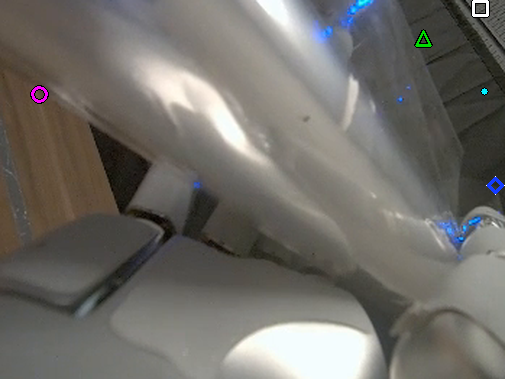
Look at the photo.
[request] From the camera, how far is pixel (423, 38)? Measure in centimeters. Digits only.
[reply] 68.7
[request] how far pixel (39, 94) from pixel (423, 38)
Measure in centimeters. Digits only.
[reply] 72.6
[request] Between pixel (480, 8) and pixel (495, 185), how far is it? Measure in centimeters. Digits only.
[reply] 41.5
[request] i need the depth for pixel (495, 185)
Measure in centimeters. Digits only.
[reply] 57.5
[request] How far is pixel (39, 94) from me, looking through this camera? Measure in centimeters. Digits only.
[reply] 41.4
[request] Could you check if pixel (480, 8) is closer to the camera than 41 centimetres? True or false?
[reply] False.
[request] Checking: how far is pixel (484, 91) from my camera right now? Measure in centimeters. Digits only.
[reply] 63.8
